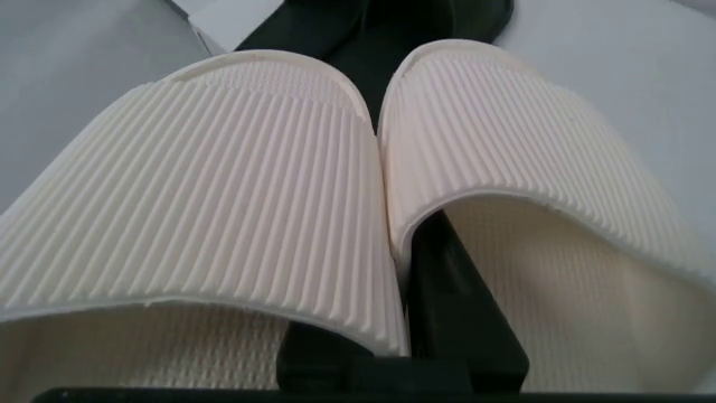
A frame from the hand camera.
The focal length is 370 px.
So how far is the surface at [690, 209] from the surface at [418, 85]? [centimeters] Close to 25 centimeters.
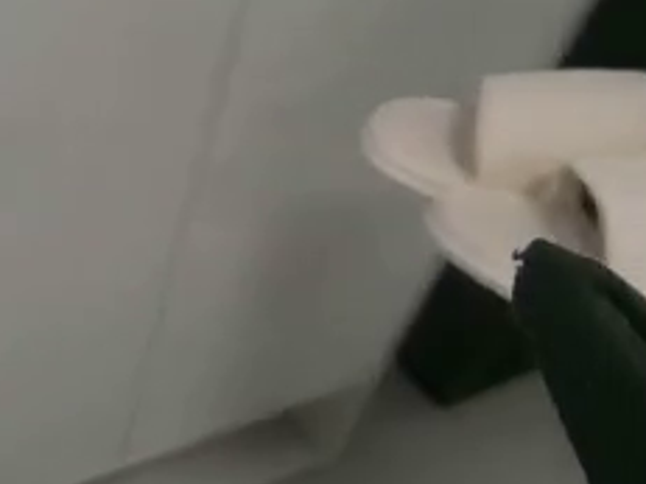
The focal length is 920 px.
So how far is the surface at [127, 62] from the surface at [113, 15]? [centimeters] Close to 3 centimeters.
